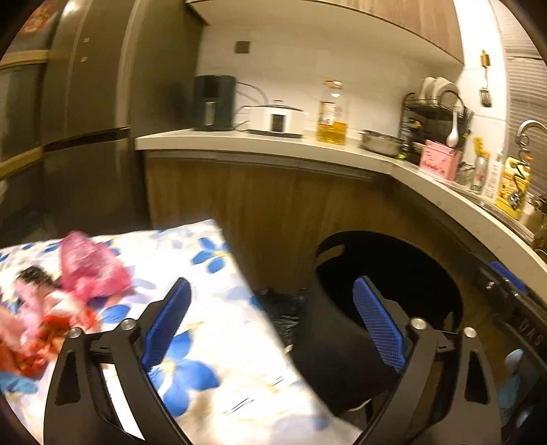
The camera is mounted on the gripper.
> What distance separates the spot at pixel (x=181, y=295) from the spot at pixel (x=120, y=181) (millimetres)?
approx. 758 millimetres
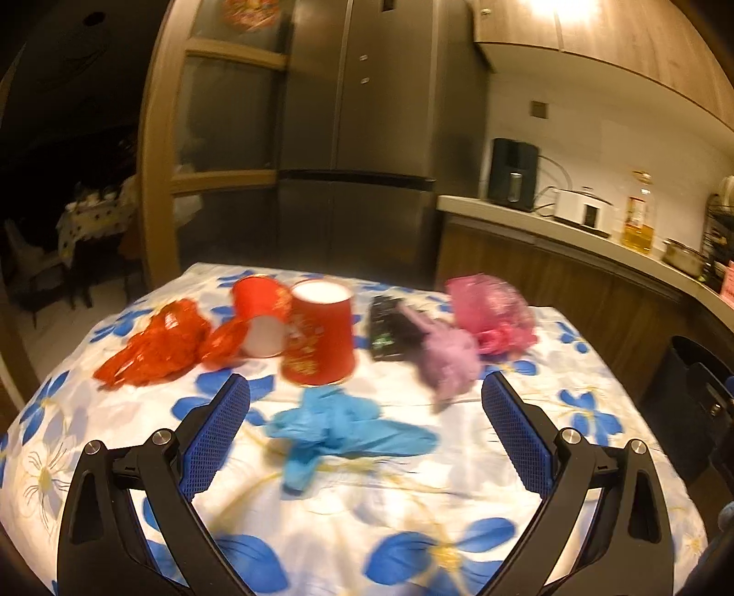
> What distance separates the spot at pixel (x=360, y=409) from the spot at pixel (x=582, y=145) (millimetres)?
approx. 1479 millimetres
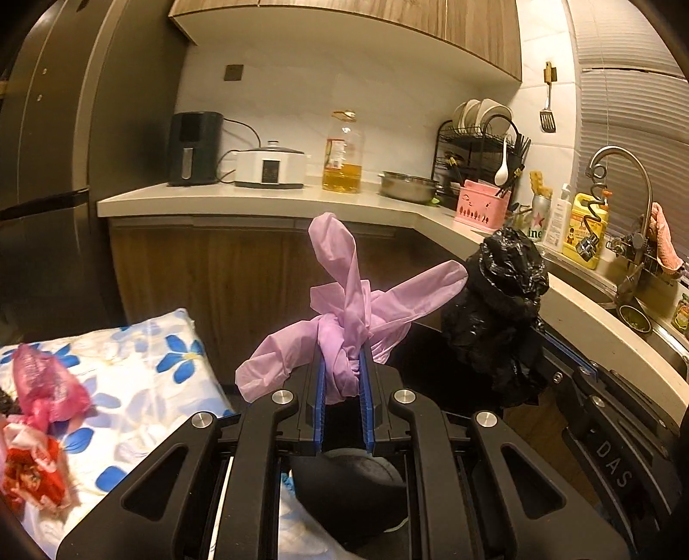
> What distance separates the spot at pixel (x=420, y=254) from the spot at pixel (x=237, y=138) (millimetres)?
approx. 940 millimetres
